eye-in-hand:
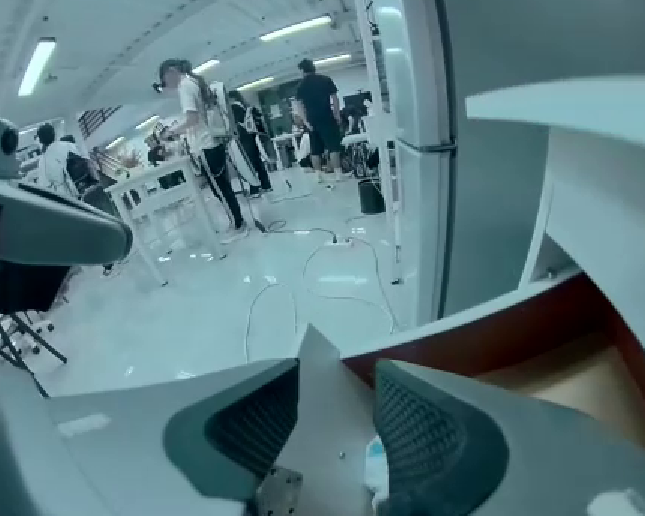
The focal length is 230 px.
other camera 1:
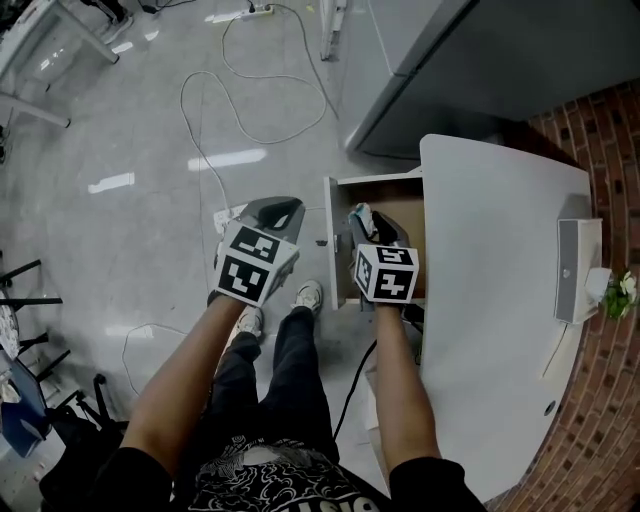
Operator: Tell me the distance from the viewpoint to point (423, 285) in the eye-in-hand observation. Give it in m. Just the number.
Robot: 0.41
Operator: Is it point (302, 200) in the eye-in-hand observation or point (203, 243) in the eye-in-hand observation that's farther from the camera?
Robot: point (302, 200) in the eye-in-hand observation
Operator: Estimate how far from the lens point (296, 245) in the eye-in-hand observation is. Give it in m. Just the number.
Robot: 1.59
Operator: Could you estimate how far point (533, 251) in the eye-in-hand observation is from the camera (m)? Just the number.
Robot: 0.14
